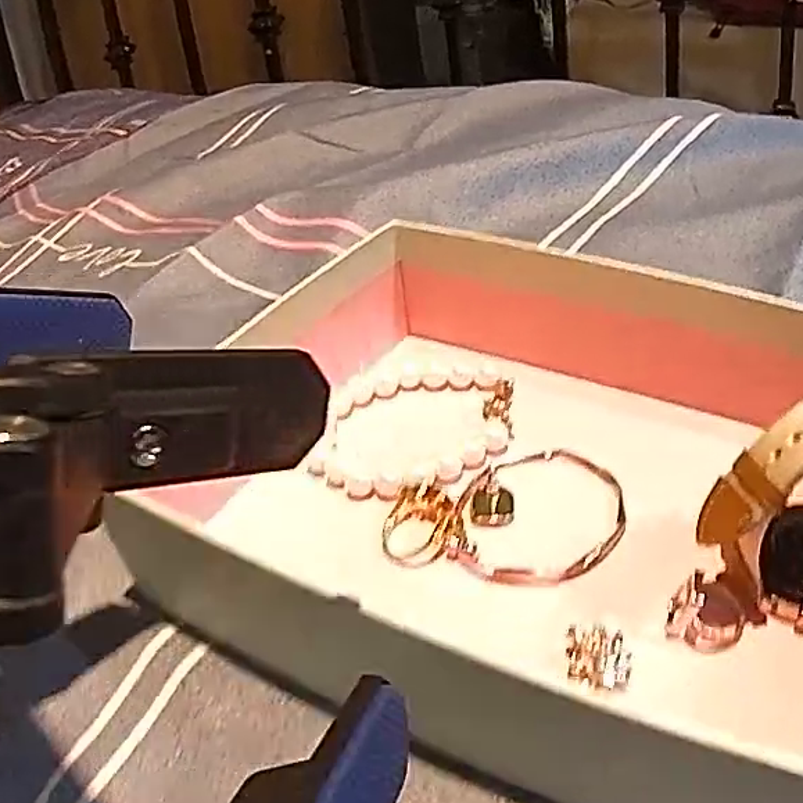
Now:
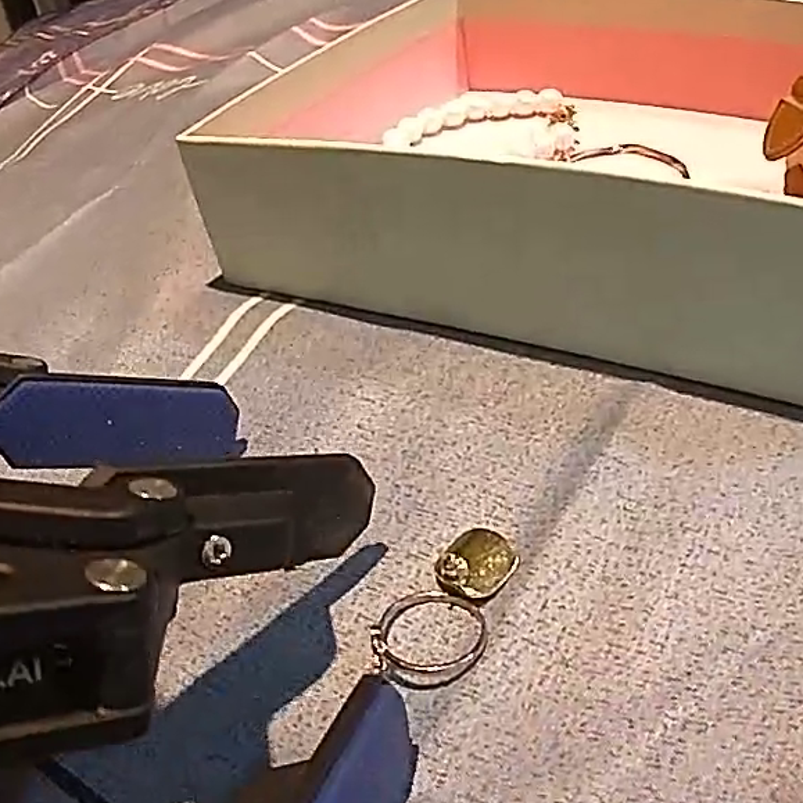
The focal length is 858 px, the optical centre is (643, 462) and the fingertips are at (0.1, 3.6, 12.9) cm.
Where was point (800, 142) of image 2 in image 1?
[740, 531]
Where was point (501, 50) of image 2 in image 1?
[441, 302]
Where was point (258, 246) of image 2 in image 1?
[173, 586]
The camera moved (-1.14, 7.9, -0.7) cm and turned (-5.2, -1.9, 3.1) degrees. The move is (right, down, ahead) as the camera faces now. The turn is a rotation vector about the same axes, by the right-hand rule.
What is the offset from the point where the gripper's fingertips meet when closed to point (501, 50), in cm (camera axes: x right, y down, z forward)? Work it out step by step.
In image 1: (441, 302)
Lens distortion: too large to triangulate
Depth ~ 30.0 cm
Right of the camera ~ -5.5 cm
Down from the camera ~ -15.9 cm
Offset = (right, down, depth) - fingertips = (-5.5, -15.9, 30.0) - (0.1, 3.6, 12.9) = (-5.6, -19.5, 17.1) cm
Is that point where the fingertips would close? no
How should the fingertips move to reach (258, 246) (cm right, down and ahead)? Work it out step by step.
In image 1: (173, 586)
Lens distortion: too large to triangulate
Depth ~ 21.0 cm
Right of the camera ~ -10.4 cm
Down from the camera ~ -5.9 cm
Offset = (right, down, depth) - fingertips = (-10.4, -5.9, 21.0) - (0.1, 3.6, 12.9) = (-10.5, -9.5, 8.1) cm
Is that point where the fingertips would close? no
